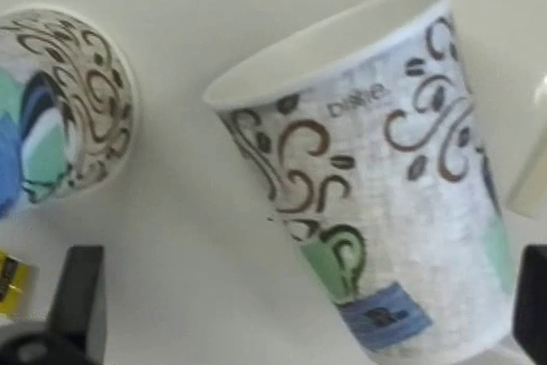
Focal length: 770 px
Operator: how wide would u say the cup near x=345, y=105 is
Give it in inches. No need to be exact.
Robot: 3
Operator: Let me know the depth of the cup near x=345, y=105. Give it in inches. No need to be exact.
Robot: 9
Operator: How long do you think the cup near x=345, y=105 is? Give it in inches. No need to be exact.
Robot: 5
